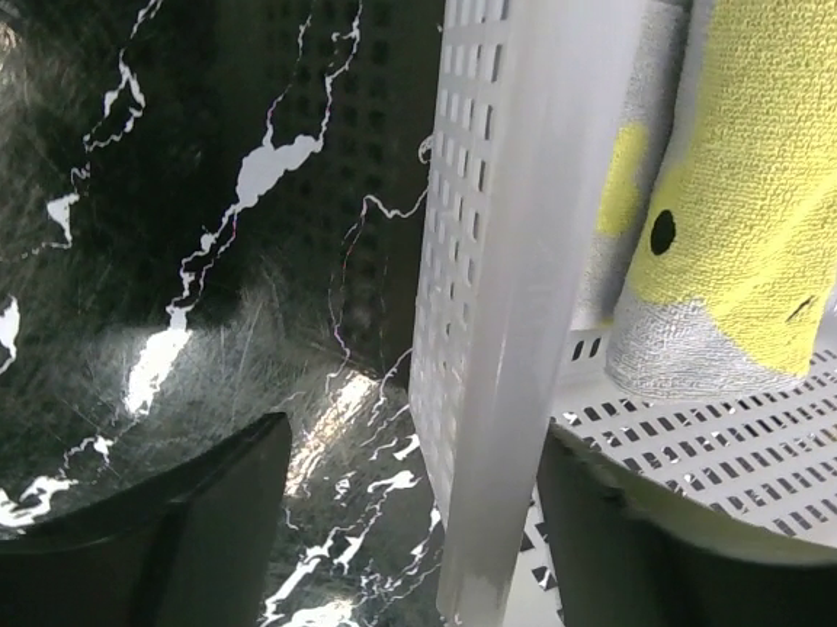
left/right shift for the towel at (x=775, y=138) ... 10.1cm right
the towel at (x=775, y=138) ahead of fingertips along the tool axis ... 6.5cm
